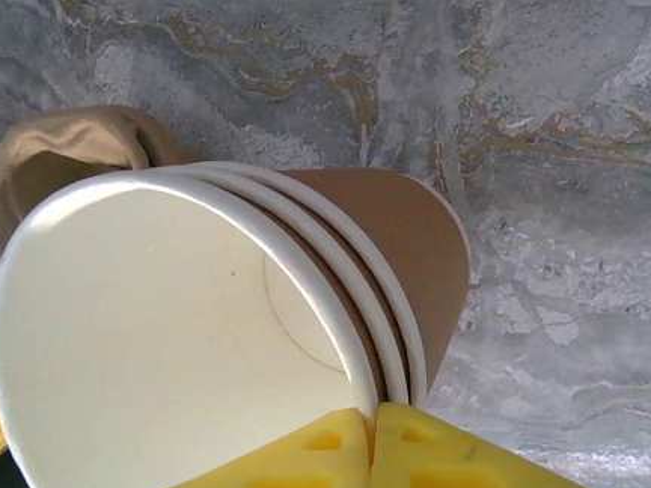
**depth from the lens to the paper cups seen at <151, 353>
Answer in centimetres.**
Its depth is about 15.5 cm.

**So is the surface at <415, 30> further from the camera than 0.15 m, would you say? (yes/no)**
yes

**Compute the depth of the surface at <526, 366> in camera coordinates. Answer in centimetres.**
Looks like 22.3 cm.

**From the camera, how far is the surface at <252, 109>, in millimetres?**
Maybe 267 mm.

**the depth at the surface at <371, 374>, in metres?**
Roughly 0.090 m.

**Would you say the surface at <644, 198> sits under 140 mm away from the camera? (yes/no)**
no

